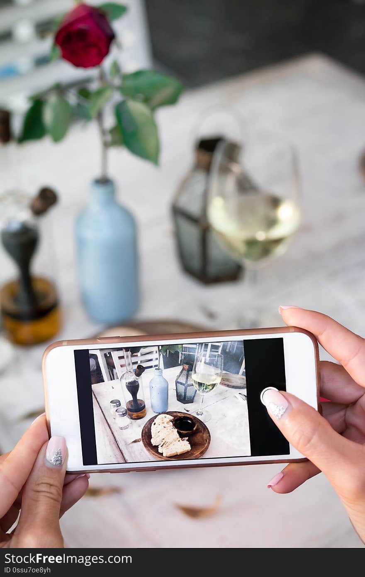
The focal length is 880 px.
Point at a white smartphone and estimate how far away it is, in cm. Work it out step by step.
Position in the image: (176, 399)
Endpoints: (47, 410), (317, 385)
Span in the image = sqrt((317 - 47)**2 + (410 - 385)**2) = 271 px
Actual span ~ 16.3 cm
Distance from the camera = focal length * actual span / span in the image = 880 * 16.3 / 271 = 52.9 cm
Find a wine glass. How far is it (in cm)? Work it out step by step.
Position in the image: (254, 205)
Endpoints: (248, 326), (257, 134)
Span in the image = sqrt((257 - 248)**2 + (326 - 134)**2) = 192 px
Actual span ~ 16.0 cm
Distance from the camera = focal length * actual span / span in the image = 880 * 16.0 / 192 = 73.3 cm
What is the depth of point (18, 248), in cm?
68.3
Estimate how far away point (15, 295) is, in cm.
72.2
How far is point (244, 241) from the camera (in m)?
0.708
